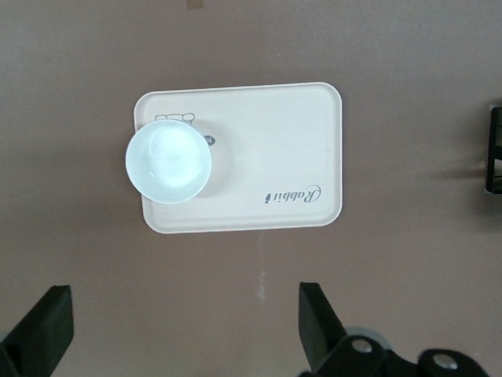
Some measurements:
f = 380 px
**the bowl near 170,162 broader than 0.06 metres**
Yes.

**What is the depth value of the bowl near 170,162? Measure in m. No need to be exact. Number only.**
0.57

